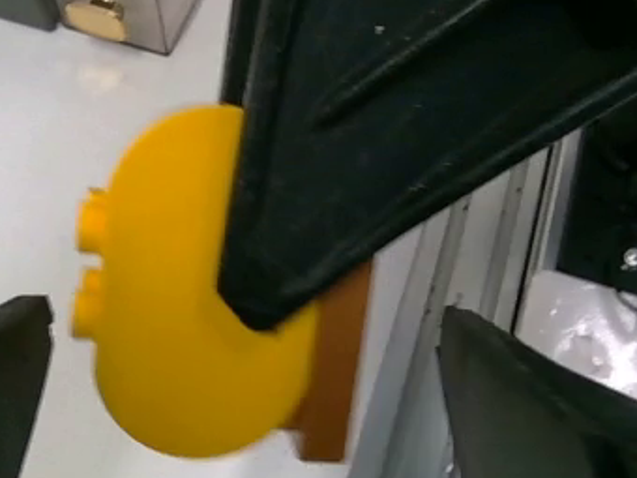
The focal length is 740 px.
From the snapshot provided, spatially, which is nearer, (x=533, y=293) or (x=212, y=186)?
(x=212, y=186)

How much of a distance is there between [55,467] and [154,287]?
28.4 centimetres

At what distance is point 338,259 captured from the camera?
120mm

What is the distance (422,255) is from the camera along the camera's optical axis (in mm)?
430

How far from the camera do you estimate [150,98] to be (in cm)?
46.2

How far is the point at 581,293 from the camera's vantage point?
16.17 inches

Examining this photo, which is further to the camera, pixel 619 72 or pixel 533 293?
pixel 533 293

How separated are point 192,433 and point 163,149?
5.1 centimetres

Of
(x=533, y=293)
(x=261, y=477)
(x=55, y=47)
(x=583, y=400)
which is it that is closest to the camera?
(x=583, y=400)

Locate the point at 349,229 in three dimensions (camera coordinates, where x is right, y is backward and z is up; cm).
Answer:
(0.5, -11.9, 0.1)

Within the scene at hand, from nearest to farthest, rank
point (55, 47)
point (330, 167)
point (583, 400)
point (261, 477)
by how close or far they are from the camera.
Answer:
point (583, 400)
point (330, 167)
point (261, 477)
point (55, 47)

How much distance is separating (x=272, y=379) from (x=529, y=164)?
1.230 feet

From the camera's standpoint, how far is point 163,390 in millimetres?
128

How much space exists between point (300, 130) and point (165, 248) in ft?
0.101

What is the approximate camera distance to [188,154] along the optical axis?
12.2cm

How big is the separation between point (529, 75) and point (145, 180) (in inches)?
2.54

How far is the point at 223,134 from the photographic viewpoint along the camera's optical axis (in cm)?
12.2

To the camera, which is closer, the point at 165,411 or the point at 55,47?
the point at 165,411

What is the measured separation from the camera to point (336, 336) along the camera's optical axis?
0.133 meters

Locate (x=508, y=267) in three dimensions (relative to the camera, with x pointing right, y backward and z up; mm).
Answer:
(110, -438, -16)

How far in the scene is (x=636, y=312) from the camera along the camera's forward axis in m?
0.407

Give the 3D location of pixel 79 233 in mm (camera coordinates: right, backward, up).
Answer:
(-41, -124, 1)
